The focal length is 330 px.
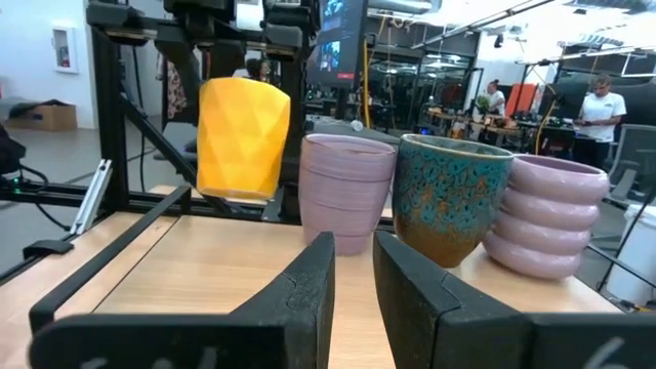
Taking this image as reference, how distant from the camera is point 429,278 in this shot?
0.235 ft

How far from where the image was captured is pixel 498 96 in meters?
4.404

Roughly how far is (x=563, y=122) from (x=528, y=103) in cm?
77.1

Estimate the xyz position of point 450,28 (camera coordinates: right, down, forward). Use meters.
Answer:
(1.734, -2.186, 4.550)

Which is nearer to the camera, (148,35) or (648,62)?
(148,35)

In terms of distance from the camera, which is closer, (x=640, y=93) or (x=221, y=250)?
(x=221, y=250)

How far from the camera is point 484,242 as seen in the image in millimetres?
339

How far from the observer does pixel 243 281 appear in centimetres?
26.0

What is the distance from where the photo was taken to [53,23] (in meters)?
3.770

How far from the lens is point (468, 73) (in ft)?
15.060

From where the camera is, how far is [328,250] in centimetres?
8.8

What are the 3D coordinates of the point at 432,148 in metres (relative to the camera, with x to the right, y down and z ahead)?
(0.087, -0.031, 0.270)

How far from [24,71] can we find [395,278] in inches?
210.79

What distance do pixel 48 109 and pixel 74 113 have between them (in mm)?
257

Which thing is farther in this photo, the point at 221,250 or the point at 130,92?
the point at 130,92

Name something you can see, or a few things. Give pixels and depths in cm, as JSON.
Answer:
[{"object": "orange mug", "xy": [241, 138], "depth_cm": 29.9}]

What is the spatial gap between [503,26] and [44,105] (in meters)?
5.823

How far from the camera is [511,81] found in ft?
14.999
